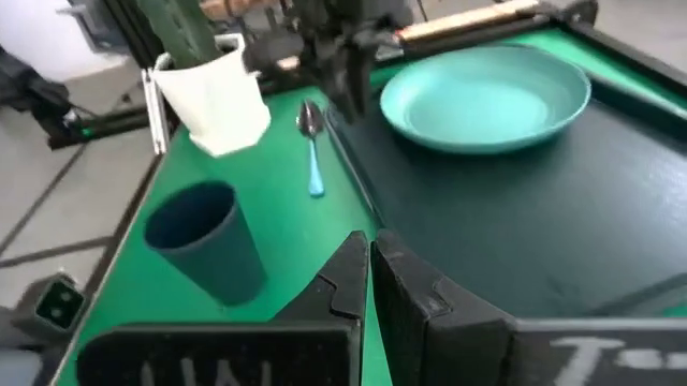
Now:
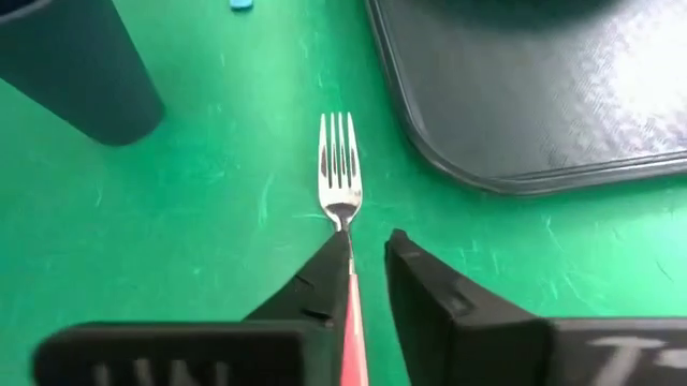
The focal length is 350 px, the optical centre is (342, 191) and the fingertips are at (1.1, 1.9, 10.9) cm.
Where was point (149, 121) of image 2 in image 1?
[256, 285]
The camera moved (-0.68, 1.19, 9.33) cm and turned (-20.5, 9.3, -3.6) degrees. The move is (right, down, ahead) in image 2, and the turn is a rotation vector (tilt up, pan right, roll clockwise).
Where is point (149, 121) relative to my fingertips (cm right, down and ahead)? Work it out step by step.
Same point in image 1: (256, 285)
Lens distortion: small
Corrected for the turn = (256, 285) rotated by (20.5, -9.3, 3.6) degrees = (194, 151)
Parallax in x = 194 - 149 = 45 px
Pixels from centre = 194 - 342 = -148 px
Depth = (focal length * move right - pixels from centre * move ahead) / parallax = (350 * (-0.68) - (-148) * 9.33) / 45 = (-238 - (-1380.84)) / 45 = 1142.84 / 45 = 25.4 cm
Right of the camera: about -14.2 cm
Down from the camera: about -5.1 cm
Offset = (right, down, depth) - fingertips = (-14.2, -5.1, 25.4) - (1.1, 1.9, 10.9) = (-15.3, -7.0, 14.5) cm
Would closing now pinch that exact spot? no
